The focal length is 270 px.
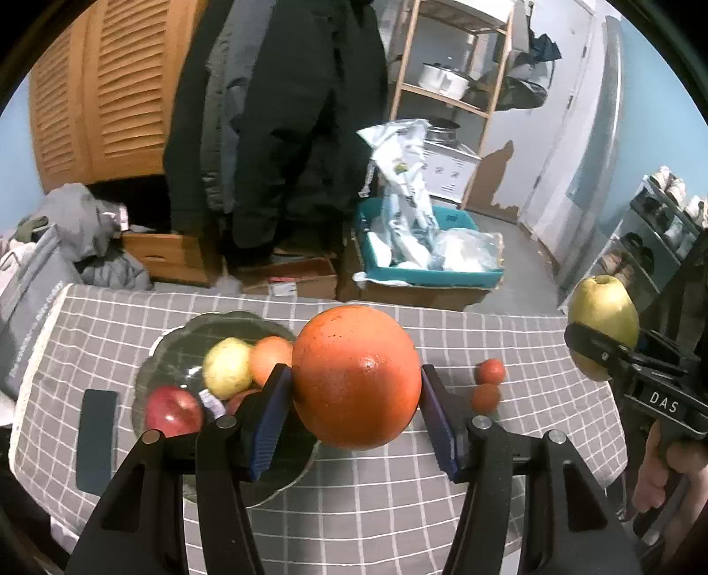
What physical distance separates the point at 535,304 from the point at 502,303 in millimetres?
251

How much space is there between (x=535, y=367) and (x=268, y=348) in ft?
1.54

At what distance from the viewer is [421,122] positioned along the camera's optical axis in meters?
0.52

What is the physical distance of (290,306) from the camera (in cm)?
39.7

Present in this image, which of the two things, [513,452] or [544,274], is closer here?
[513,452]

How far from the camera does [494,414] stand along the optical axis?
0.35 m

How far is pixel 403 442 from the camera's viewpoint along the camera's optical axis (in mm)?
297

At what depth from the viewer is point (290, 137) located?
1.413ft

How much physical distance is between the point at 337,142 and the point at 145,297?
478mm

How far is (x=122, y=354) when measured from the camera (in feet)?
0.98

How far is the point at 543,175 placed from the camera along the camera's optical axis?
141.4cm

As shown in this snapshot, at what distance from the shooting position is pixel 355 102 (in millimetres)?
458

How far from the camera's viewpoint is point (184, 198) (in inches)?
19.82

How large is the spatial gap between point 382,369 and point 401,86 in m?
0.76

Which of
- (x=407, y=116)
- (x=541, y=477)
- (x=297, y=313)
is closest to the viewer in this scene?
(x=541, y=477)

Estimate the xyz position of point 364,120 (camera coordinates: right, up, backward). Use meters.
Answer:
(0.026, 0.380, -0.491)

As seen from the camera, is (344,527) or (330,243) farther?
(330,243)

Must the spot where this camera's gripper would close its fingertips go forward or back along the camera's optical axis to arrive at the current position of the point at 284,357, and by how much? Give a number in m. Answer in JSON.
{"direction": "forward", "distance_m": 0.153}

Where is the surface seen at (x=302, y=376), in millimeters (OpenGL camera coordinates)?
(-19, -29, -98)

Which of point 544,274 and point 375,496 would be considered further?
point 544,274

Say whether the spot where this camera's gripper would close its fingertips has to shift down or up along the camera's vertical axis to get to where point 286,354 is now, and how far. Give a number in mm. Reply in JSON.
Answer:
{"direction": "down", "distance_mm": 27}

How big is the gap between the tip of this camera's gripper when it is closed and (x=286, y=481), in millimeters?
181

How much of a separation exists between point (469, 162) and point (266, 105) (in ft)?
1.91

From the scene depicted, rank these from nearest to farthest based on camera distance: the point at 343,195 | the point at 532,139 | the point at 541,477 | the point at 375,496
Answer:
the point at 541,477, the point at 375,496, the point at 343,195, the point at 532,139

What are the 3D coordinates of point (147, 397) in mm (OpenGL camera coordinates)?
(-250, -121, -245)

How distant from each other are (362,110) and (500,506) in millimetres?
623

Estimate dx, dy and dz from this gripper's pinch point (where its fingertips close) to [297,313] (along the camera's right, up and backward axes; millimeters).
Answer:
(-80, 12, -261)
